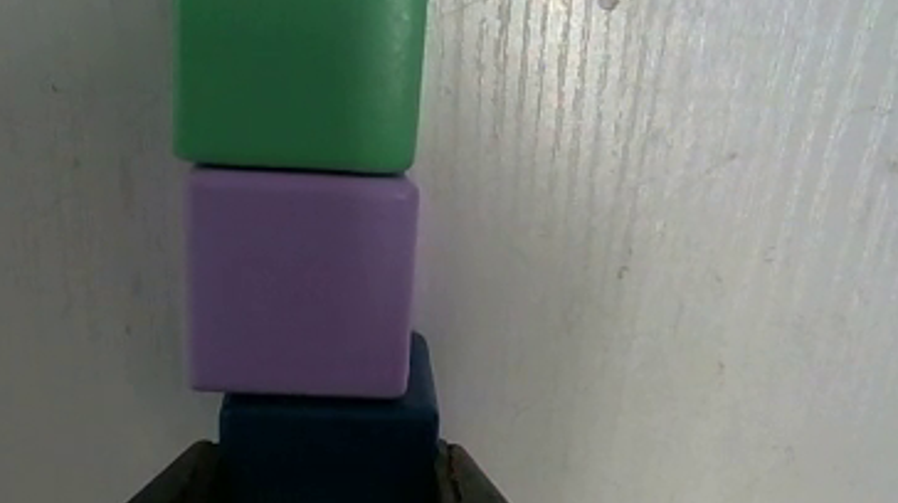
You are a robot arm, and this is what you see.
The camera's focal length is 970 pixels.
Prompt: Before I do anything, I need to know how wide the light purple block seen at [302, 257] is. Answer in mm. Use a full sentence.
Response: The width across the light purple block seen at [302, 257] works out to 28 millimetres.

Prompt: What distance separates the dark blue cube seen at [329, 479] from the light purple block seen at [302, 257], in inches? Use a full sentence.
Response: The distance of the dark blue cube seen at [329, 479] from the light purple block seen at [302, 257] is about 1.3 inches.

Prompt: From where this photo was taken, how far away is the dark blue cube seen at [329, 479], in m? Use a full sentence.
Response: From the lens, the dark blue cube seen at [329, 479] is about 0.133 metres away.

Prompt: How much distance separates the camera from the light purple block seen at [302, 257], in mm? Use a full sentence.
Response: The camera sees the light purple block seen at [302, 257] at a depth of 121 millimetres.

